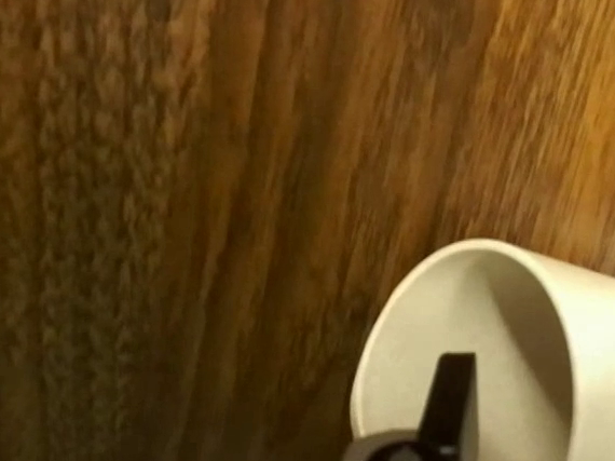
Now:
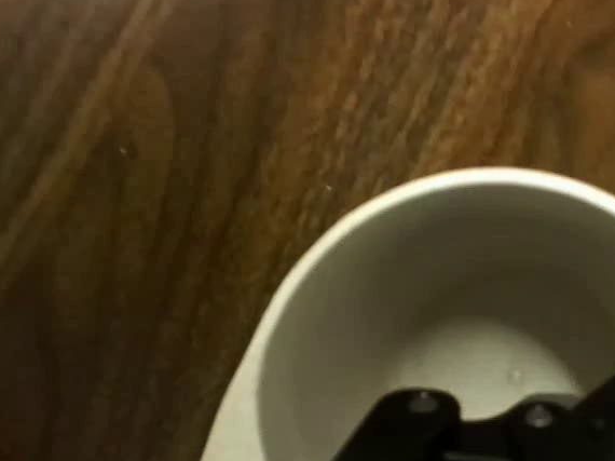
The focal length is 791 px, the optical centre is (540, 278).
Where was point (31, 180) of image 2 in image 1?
out of view
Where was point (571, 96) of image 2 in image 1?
out of view
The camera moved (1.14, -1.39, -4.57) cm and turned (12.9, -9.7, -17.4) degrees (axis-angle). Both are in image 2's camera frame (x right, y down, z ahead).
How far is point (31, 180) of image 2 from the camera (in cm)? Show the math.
Match in image 1: out of view, so can't triangulate
Estimated depth ≈ 18.4 cm
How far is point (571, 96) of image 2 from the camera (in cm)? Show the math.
Match in image 1: out of view, so can't triangulate
Estimated depth ≈ 22.7 cm
